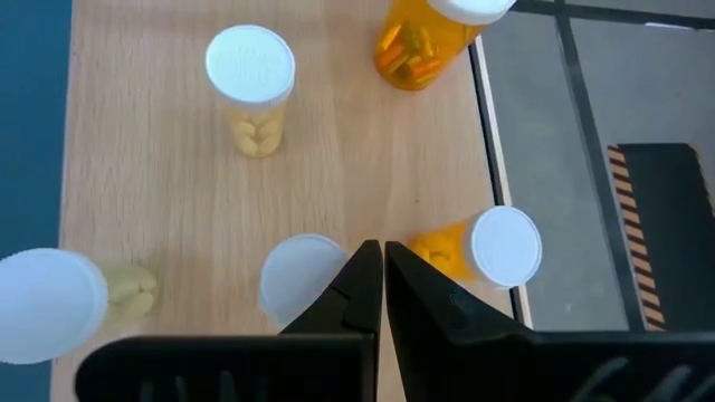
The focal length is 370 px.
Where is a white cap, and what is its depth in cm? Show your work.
Location: (53, 285)
Endpoints: (53, 249), (53, 357)
Apparent size = 357 - 249 = 108 px
Real size ≈ 2.5 cm
Depth = focal length * real size / apparent size = 370 * 2.5 / 108 = 8.6 cm
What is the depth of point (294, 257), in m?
0.101
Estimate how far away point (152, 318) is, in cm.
14.5
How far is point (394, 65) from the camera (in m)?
0.182
